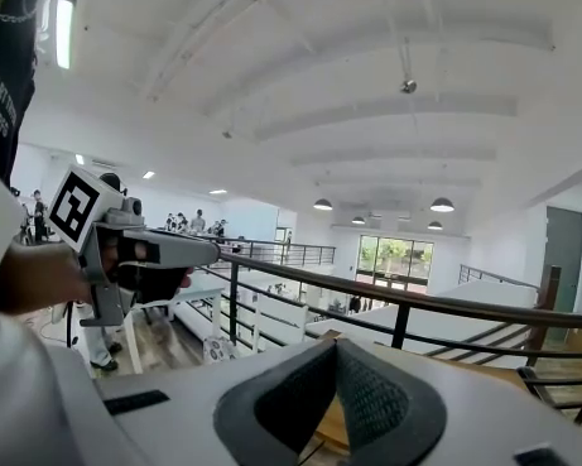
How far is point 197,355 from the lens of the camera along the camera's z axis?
1.778m

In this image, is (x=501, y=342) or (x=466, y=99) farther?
(x=466, y=99)

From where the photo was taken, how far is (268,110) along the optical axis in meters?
3.989

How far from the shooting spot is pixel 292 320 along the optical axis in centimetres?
109.2

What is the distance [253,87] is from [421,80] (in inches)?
112.61

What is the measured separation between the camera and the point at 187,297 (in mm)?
1419

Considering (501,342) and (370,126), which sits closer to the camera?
(501,342)

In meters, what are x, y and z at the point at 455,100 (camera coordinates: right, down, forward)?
(2.611, -2.374, 2.137)

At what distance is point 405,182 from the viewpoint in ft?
17.242

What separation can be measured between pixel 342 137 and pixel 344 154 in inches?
29.02

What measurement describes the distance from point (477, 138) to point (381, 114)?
2.214 metres

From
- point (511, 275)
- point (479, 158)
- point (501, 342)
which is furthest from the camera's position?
point (479, 158)

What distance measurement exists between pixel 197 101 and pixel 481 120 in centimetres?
566.4

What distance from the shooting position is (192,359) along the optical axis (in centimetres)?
171.2

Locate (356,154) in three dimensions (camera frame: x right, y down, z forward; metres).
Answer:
(1.745, -2.217, 4.911)

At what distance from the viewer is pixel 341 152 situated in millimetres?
5159

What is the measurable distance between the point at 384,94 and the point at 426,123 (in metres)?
1.123

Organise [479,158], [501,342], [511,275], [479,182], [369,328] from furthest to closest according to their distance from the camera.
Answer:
[479,182]
[479,158]
[511,275]
[501,342]
[369,328]

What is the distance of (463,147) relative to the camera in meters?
3.087

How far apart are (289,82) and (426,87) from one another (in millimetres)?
2320

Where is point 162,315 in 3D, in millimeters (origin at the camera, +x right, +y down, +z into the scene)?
(-1923, 1132, 2495)

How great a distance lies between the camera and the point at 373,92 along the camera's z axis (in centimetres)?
276.8

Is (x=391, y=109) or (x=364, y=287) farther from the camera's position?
(x=391, y=109)
